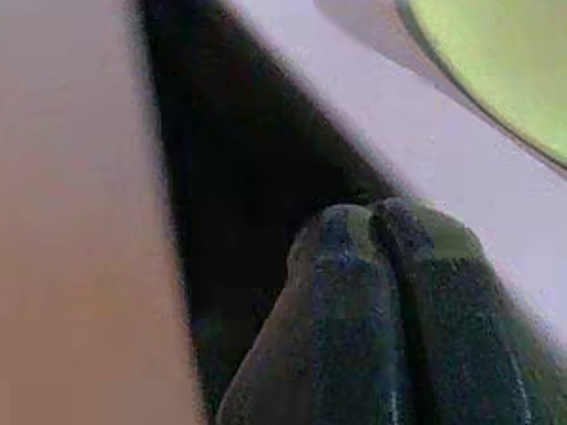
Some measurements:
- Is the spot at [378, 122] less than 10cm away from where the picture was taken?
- nope
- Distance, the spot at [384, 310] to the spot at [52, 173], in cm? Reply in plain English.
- About 19.3cm.
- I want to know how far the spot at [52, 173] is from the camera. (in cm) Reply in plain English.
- Its depth is about 24.3cm.
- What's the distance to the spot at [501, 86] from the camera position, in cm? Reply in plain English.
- Close to 22.9cm.
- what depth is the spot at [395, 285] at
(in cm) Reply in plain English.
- The spot at [395, 285] sits about 7.4cm away.
